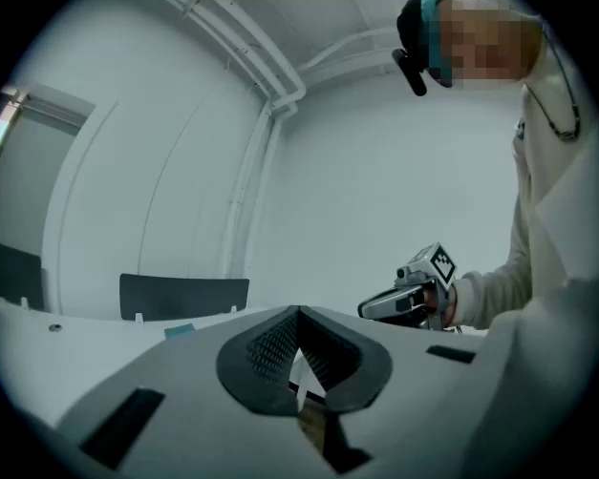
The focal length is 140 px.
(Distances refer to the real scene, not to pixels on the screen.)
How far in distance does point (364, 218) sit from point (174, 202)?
4.183 feet

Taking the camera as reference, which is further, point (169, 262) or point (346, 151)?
point (346, 151)

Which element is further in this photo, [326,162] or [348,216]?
[326,162]

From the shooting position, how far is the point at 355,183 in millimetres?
1085

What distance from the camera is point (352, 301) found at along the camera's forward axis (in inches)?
36.69

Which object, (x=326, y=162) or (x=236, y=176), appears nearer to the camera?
(x=236, y=176)

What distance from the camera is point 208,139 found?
2.684 feet

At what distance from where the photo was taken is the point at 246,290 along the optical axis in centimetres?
102.6

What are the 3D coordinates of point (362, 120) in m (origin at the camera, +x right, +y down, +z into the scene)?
(0.644, -1.219, 1.155)

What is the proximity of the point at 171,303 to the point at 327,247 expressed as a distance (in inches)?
42.42

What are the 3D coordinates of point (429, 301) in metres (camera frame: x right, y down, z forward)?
(0.212, 0.102, 0.178)

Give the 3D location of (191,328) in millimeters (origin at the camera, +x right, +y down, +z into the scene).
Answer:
(-541, 450, 557)

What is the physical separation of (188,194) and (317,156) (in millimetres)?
1174

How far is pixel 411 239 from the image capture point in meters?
0.831

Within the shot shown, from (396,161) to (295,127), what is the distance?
1317mm

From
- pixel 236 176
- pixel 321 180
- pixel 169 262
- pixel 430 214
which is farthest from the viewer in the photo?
pixel 321 180

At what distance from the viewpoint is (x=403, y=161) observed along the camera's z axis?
92.7 centimetres

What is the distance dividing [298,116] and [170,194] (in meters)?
1.834

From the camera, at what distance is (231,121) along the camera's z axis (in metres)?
0.945

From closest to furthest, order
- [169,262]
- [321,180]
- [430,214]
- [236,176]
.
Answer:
[169,262]
[430,214]
[236,176]
[321,180]

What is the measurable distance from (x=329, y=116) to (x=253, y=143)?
3.213 feet

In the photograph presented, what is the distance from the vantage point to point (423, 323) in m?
0.175

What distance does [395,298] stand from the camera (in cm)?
18.6
